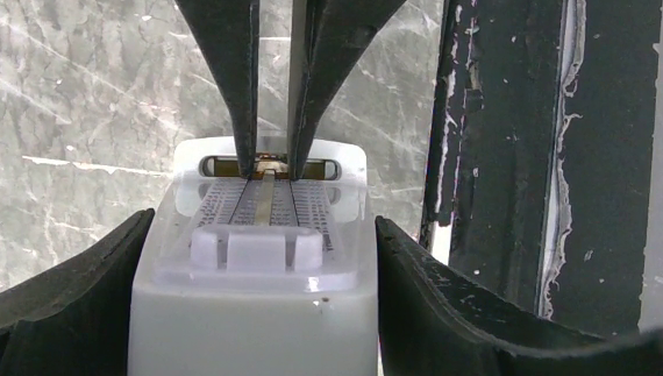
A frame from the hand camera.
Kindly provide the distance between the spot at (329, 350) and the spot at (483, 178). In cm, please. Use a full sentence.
The 3D distance between the spot at (329, 350) and the spot at (483, 178) comes to 22.5 cm.
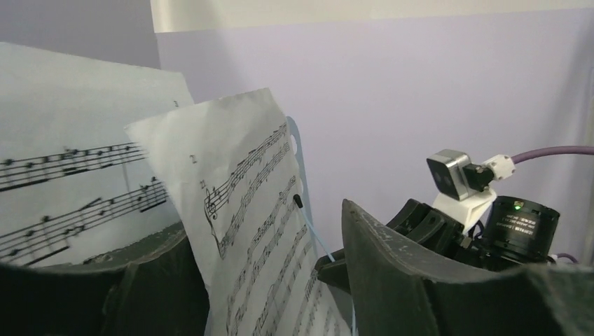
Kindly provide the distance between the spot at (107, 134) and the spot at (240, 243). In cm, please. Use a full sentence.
The 3D distance between the spot at (107, 134) and the spot at (240, 243) comes to 7.8 cm.
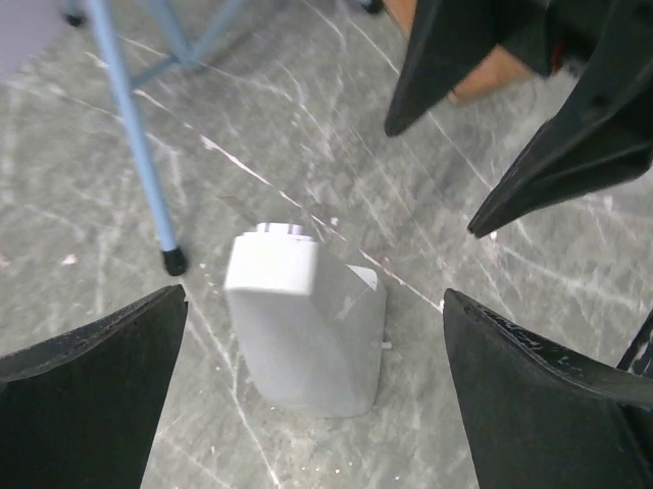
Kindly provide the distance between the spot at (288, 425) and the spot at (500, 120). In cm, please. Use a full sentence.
The 3D distance between the spot at (288, 425) and the spot at (500, 120) comes to 34.4 cm.
